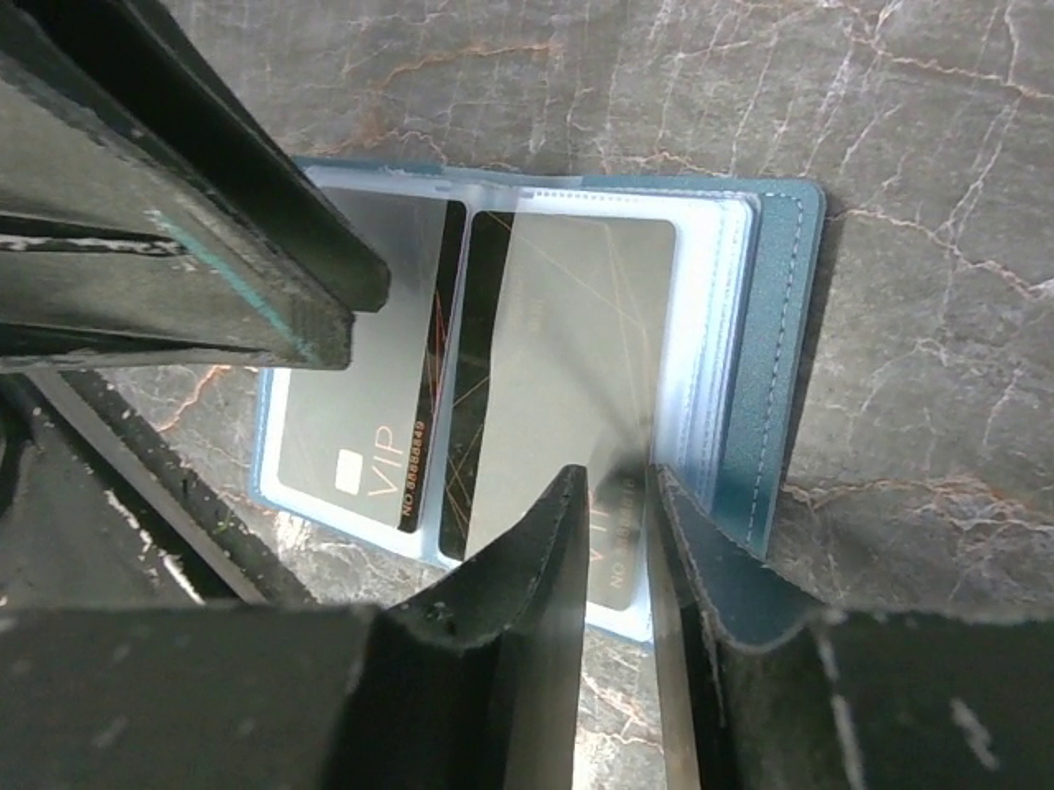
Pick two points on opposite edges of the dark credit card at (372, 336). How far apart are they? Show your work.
True size ≈ 8.8 cm
Opposite edges: (343, 507), (396, 195)
Apparent size = sqrt((396 - 343)^2 + (507 - 195)^2) = 316 px
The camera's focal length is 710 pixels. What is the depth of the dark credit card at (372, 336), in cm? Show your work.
Depth = focal length * true size / apparent size = 710 * 8.8 / 316 = 19.8 cm
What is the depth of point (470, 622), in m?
0.07
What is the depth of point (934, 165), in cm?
13.4
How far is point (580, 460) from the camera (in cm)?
16.3
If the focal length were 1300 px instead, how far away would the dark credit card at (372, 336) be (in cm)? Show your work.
Depth = focal length * true size / apparent size = 1300 * 8.8 / 316 = 36.2 cm
